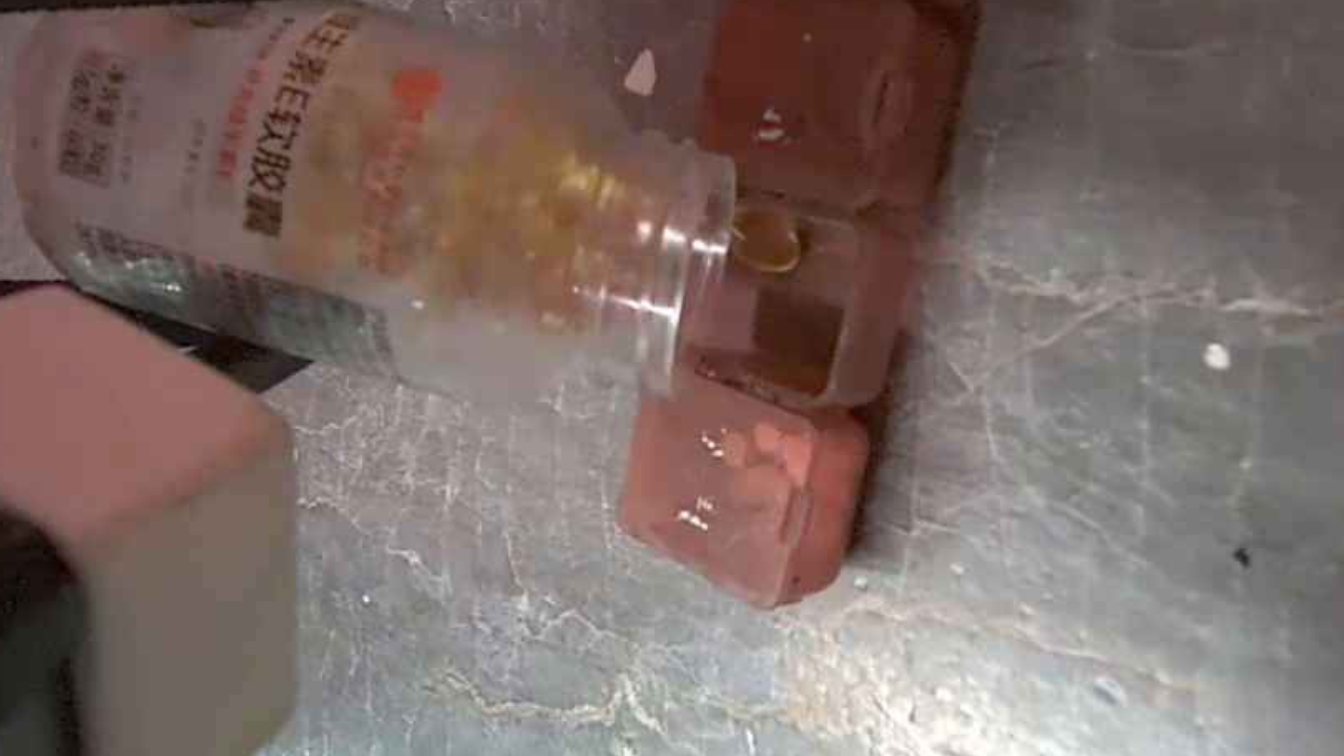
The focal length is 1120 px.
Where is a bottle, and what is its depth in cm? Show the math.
Pixel: (341, 183)
Endpoints: (16, 89), (706, 286)
Size in the image = sqrt((706 - 16)^2 + (286 - 89)^2) = 718 px
Physical size: about 9.4 cm
Distance from the camera = focal length * physical size / size in the image = 1120 * 9.4 / 718 = 14.7 cm
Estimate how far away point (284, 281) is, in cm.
15.1
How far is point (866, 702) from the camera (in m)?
0.184
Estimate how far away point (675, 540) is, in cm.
18.3
